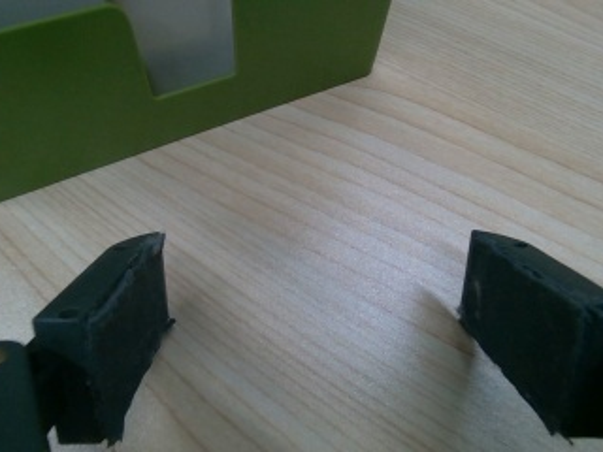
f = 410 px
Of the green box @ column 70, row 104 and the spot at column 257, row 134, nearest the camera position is the green box @ column 70, row 104.
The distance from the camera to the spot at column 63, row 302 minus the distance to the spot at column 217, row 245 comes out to -84 mm.
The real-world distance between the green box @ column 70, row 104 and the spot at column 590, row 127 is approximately 226 mm.
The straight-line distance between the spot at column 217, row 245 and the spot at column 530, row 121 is 158 mm.
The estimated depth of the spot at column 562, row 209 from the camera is 172 mm.
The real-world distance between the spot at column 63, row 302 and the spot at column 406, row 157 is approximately 149 mm.
